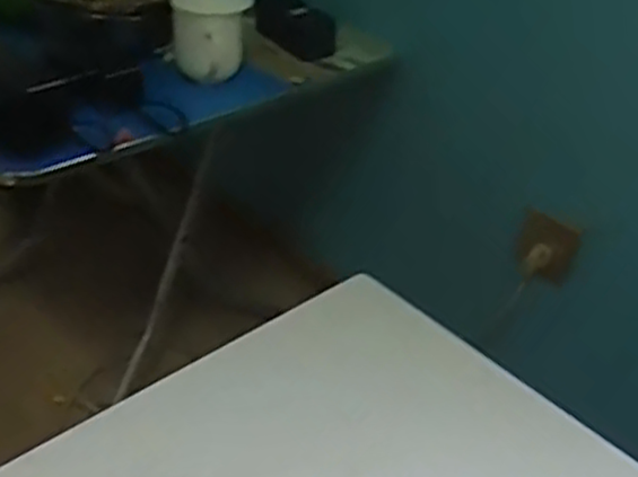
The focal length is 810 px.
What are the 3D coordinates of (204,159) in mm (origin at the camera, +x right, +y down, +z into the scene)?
(-155, -107, 1118)

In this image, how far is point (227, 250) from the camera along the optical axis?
1.193 metres

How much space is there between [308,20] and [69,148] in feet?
1.311

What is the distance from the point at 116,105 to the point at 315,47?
0.305m

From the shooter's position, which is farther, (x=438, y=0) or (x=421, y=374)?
(x=438, y=0)

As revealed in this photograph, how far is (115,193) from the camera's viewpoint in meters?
1.219

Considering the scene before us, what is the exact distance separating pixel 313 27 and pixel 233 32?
18.0 cm

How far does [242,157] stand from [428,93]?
1.158 ft

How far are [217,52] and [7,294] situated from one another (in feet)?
2.080

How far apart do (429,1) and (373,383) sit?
76.2 centimetres

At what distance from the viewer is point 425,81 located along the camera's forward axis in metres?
1.291

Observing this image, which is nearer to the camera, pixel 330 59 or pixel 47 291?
pixel 330 59

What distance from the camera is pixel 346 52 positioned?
111.1cm

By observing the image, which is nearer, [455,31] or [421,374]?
[421,374]

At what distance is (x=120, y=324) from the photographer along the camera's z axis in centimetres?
126.9

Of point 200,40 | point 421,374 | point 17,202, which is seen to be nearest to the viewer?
point 421,374

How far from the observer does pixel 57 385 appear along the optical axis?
4.321 feet

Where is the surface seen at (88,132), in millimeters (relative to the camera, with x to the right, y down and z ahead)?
(-238, -110, 859)

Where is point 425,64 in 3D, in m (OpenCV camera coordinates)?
(0.167, -0.274, 1.286)

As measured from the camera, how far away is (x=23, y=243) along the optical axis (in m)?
1.371

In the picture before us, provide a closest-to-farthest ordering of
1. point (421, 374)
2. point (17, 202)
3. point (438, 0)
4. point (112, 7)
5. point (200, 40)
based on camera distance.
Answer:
point (421, 374)
point (200, 40)
point (112, 7)
point (438, 0)
point (17, 202)

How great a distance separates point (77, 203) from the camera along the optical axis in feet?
4.144

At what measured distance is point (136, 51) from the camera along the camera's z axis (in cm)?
102.7
